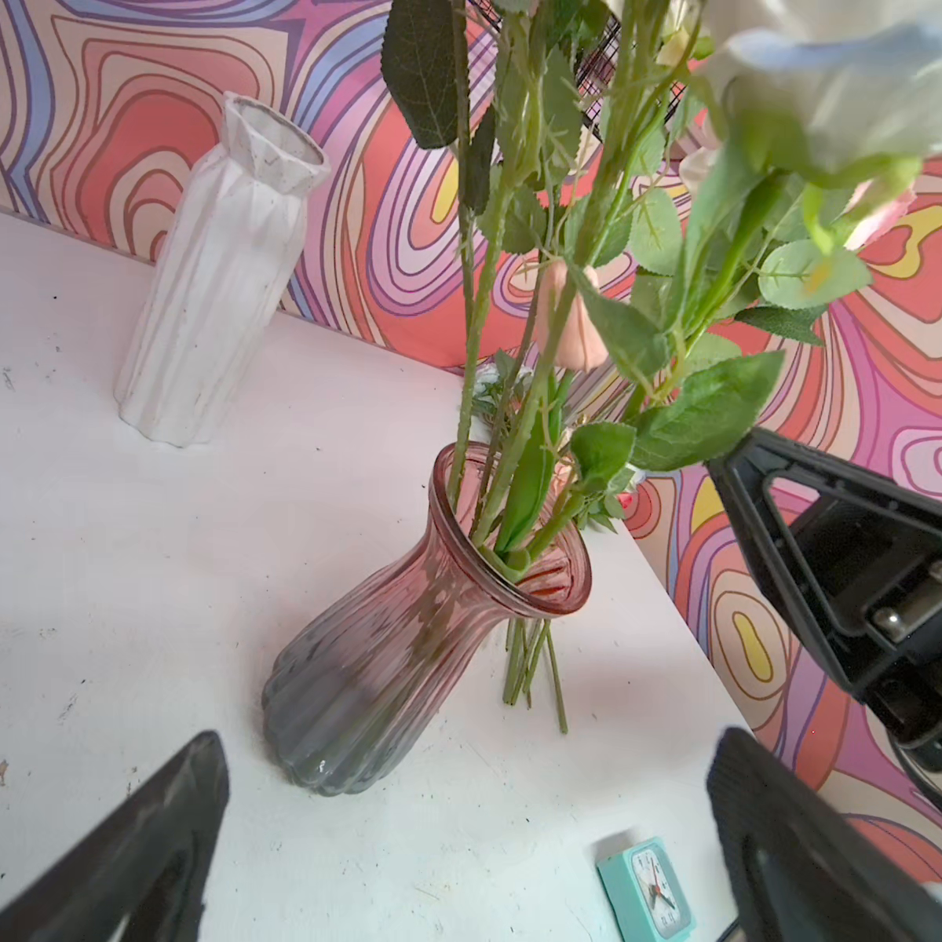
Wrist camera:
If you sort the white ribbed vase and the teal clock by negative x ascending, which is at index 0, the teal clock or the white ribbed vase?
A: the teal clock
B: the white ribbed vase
A
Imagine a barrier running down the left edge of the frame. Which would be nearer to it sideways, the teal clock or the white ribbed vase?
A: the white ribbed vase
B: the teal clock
A
